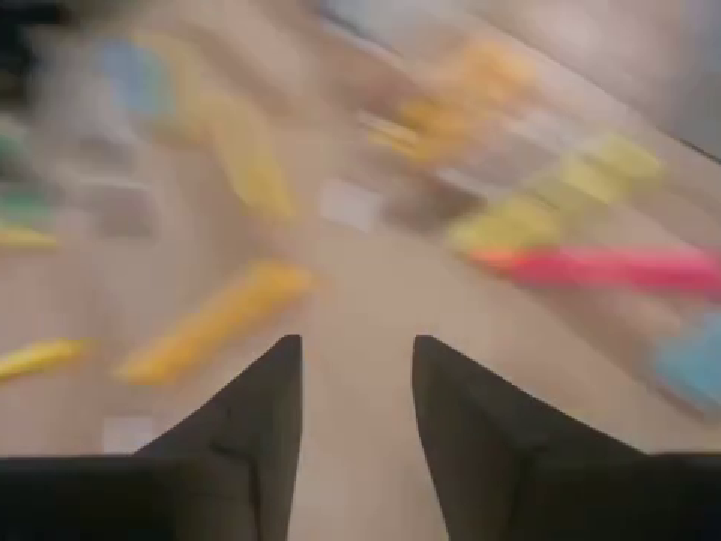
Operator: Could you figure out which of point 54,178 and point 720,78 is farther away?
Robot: point 54,178
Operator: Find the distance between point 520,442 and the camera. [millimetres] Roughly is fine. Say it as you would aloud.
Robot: sixty-four millimetres
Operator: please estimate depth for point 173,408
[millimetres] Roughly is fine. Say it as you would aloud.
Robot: two hundred ninety-eight millimetres
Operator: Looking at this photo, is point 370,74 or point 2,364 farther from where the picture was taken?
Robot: point 370,74
